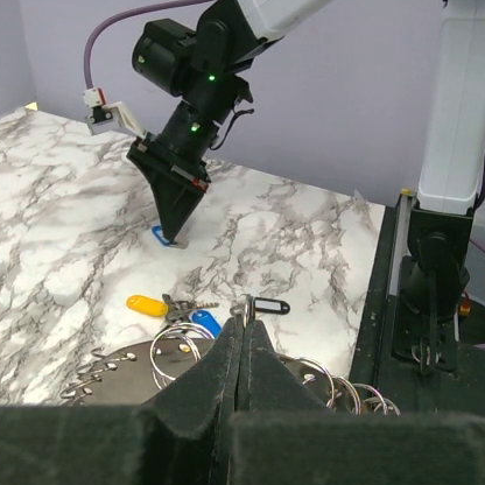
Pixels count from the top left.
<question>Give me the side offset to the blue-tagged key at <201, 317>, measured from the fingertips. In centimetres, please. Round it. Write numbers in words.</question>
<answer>Left six centimetres.</answer>
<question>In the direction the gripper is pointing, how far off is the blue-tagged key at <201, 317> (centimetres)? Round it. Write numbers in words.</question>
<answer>Twenty centimetres.</answer>
